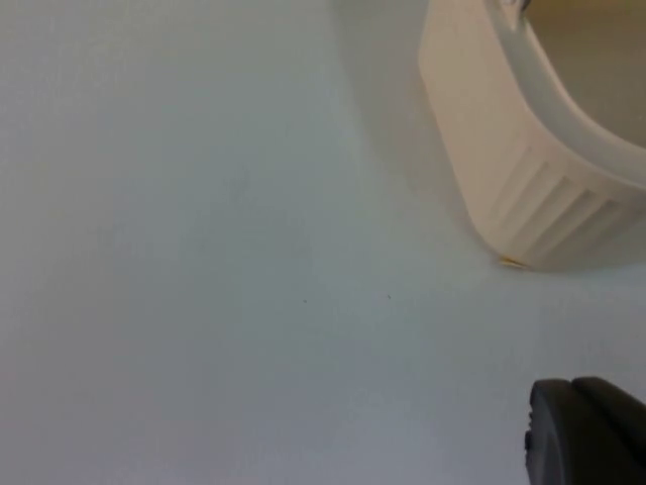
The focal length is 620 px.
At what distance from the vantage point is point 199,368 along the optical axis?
0.36m

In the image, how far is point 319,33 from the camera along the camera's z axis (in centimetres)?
47.9

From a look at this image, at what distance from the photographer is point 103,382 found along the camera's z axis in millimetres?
353

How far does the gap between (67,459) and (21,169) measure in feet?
0.62

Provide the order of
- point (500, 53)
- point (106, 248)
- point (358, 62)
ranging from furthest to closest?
point (358, 62)
point (106, 248)
point (500, 53)

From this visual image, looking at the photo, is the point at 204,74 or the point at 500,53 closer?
the point at 500,53

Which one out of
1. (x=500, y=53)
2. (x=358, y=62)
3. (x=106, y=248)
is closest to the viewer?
(x=500, y=53)

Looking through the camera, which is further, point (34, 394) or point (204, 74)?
point (204, 74)

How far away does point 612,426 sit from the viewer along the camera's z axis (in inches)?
3.82

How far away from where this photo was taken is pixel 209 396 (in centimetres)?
35.4

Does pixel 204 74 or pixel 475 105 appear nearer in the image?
pixel 475 105

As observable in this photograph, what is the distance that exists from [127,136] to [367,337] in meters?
0.21

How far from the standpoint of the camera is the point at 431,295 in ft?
1.29

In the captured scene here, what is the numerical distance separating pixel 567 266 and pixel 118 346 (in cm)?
28.1

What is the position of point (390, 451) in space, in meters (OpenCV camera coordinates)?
(0.036, 0.111, 0.350)

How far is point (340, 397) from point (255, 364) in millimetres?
53

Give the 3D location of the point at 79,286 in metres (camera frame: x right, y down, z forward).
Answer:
(-0.149, 0.020, 0.376)

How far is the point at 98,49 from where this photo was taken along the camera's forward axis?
0.45m

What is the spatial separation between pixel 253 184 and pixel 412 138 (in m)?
0.12

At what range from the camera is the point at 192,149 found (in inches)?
16.72

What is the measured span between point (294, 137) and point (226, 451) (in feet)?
0.70

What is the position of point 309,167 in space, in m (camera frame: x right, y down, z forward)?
(-0.012, -0.060, 0.426)

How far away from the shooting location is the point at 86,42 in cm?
45.5
